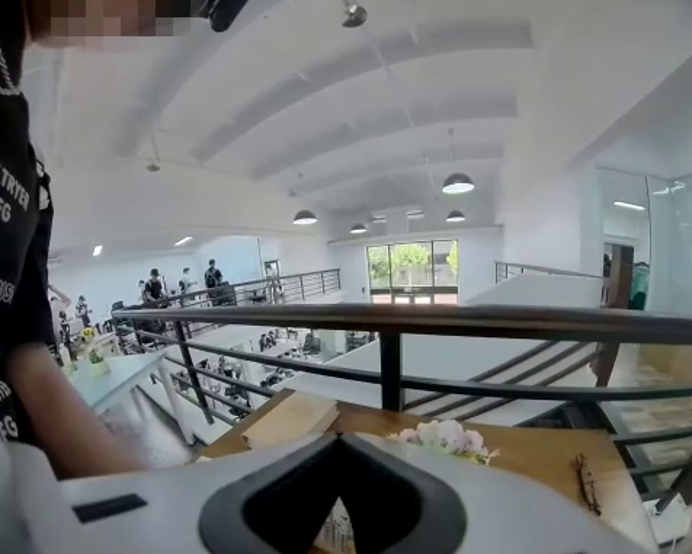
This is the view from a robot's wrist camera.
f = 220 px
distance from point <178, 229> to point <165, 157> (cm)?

About 153.5 cm.

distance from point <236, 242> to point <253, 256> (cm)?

About 63.3 cm.

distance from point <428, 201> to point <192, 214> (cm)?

About 597.9 cm.

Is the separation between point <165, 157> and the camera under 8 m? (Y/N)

Y

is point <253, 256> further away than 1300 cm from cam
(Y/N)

N

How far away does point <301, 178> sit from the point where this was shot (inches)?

Around 213.1 in.

